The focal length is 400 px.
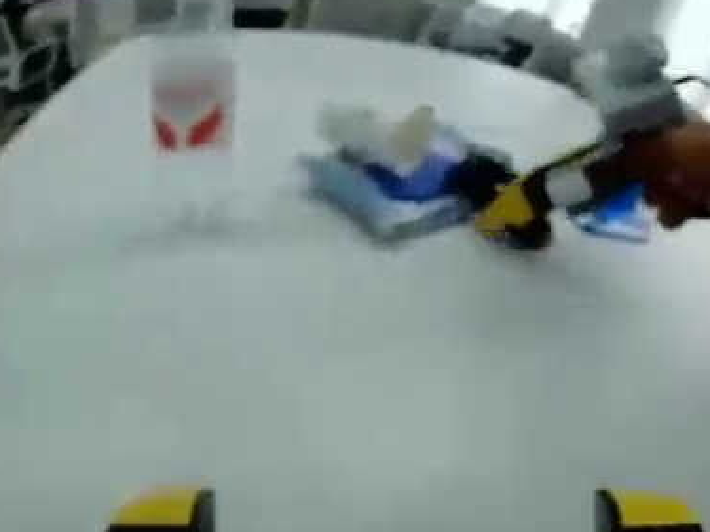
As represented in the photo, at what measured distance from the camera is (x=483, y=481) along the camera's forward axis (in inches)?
6.66

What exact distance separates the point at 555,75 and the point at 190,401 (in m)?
2.439

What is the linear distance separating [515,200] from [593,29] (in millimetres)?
3263

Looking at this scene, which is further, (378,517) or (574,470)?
(574,470)

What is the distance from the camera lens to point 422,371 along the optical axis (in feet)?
0.705

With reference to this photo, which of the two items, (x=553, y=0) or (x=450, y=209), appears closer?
(x=450, y=209)

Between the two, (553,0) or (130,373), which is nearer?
(130,373)

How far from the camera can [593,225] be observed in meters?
0.378

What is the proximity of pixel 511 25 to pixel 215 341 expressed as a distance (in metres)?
3.180

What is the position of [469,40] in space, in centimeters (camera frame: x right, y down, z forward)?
(79.0, -172.1, 260.8)

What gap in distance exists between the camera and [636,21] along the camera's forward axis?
6.472 feet

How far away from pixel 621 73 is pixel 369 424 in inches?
10.57

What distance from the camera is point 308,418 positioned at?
18.3 cm

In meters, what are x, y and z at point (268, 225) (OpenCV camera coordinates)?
(-0.062, -0.030, 0.288)

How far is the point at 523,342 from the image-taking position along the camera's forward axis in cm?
24.3

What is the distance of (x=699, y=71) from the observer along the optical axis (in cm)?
161.5

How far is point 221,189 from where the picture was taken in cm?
31.3

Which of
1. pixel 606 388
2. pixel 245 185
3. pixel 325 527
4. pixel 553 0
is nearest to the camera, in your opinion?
pixel 325 527

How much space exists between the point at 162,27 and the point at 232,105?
2285mm

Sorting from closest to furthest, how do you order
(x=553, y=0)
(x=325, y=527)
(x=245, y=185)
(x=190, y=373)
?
(x=325, y=527) → (x=190, y=373) → (x=245, y=185) → (x=553, y=0)

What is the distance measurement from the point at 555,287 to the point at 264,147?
29.2 centimetres

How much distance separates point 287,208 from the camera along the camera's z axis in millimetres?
306

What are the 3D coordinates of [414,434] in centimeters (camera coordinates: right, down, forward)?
(2.9, 8.2, 18.5)
